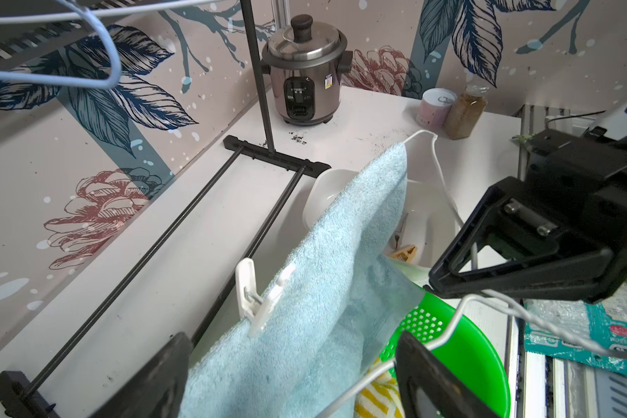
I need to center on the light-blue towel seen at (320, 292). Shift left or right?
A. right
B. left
A. right
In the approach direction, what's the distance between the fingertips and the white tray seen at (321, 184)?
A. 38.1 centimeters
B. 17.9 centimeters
A. 38.1 centimeters
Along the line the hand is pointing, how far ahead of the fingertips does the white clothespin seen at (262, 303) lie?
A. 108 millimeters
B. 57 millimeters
B. 57 millimeters
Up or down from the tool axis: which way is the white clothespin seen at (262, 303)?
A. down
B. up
A. down
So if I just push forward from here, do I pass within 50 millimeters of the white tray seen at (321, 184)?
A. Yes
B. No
B. No
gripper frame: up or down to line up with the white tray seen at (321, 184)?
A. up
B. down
B. down
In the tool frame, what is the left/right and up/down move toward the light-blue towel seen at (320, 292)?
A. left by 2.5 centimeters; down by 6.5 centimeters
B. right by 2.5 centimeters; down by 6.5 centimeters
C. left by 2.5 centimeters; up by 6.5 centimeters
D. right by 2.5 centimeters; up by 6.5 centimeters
B. right by 2.5 centimeters; down by 6.5 centimeters
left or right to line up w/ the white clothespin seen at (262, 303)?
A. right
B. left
B. left
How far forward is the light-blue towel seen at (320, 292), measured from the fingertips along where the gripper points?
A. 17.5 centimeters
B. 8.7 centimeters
B. 8.7 centimeters
